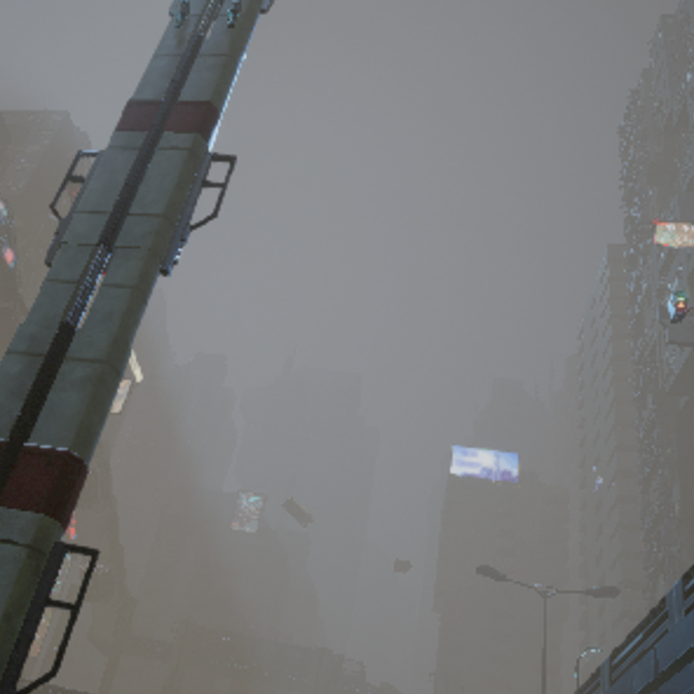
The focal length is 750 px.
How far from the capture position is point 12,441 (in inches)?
436

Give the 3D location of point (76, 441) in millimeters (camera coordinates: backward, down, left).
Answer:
(-11284, 1521, 4347)

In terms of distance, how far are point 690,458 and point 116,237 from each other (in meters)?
55.1

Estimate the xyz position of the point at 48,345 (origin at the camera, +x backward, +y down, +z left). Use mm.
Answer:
(-12444, -12, 5281)

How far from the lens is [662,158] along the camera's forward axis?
80359 mm

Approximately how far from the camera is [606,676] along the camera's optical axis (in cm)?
2277

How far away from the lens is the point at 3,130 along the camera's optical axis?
7190 centimetres

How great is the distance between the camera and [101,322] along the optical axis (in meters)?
12.8

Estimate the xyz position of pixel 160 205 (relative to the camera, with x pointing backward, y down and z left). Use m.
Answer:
(-14.59, -2.77, 3.77)

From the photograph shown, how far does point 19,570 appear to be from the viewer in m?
9.89

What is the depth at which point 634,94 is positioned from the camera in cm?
8749

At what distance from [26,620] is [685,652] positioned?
12.8 m

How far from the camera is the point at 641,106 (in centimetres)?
8615

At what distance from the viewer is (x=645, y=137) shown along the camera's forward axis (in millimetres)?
84435
